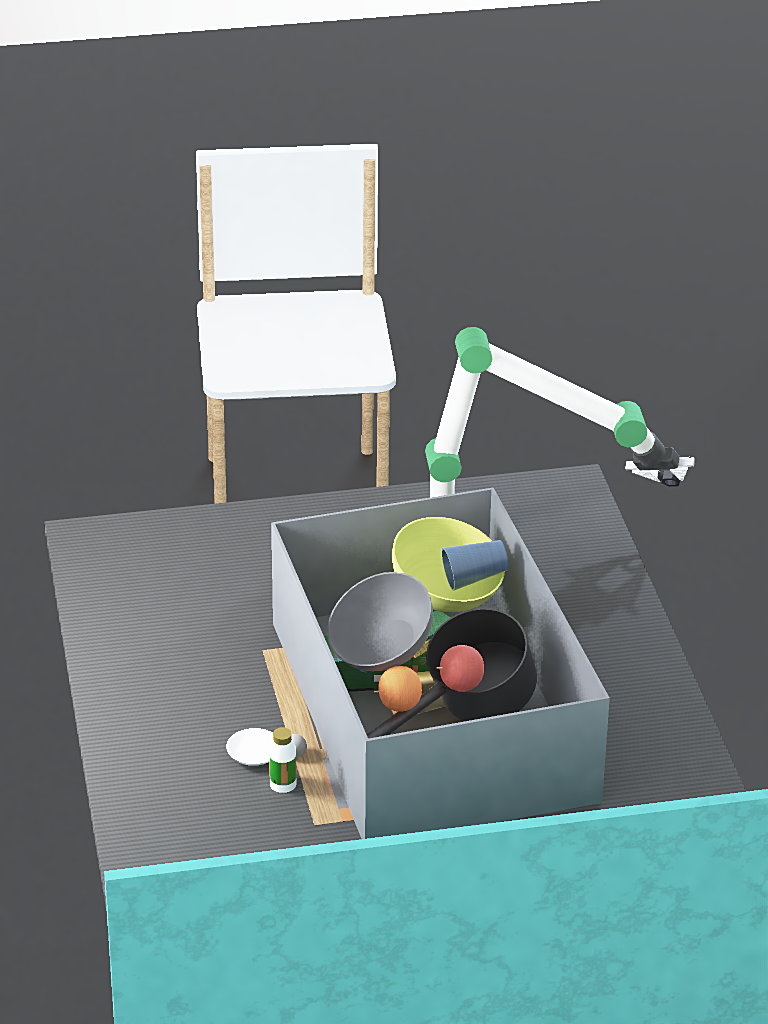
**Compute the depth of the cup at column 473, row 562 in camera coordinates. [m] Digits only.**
4.70

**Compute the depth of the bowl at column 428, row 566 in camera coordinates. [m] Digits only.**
4.82

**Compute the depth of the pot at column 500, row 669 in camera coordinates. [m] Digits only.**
4.65

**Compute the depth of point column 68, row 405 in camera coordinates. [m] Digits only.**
7.08

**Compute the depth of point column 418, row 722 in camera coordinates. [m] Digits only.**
4.68

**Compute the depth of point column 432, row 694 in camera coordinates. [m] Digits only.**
4.53

